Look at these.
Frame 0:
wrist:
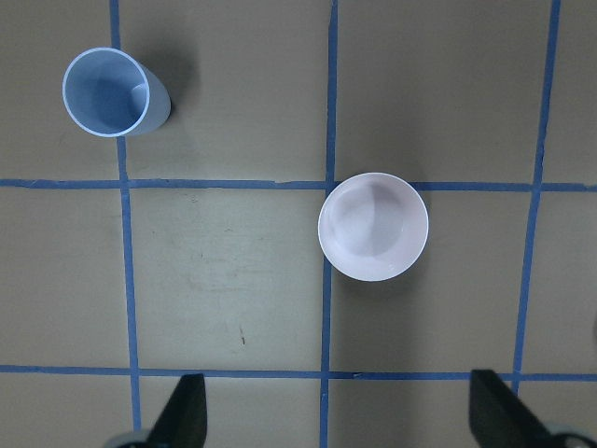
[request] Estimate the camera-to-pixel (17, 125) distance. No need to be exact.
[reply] 19 inches
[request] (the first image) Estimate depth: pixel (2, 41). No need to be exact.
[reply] 19 inches
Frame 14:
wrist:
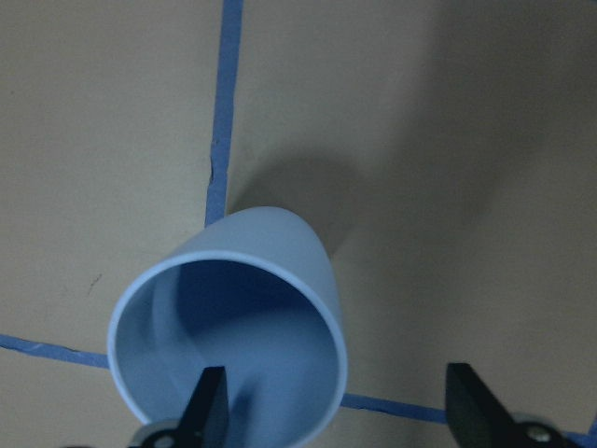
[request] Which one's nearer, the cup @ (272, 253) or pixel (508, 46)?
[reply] the cup @ (272, 253)
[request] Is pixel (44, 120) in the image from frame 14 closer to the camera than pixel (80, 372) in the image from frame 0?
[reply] yes
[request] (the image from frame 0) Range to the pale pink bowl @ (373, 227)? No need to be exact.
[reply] 20 inches
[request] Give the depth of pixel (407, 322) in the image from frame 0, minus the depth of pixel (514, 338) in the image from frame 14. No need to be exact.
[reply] 11 inches
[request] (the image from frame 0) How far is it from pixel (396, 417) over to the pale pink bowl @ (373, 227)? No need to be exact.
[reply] 10 inches
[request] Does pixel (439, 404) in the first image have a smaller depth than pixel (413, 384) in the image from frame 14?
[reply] no
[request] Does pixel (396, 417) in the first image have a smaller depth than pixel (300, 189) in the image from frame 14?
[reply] no
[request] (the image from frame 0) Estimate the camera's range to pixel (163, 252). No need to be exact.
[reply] 20 inches
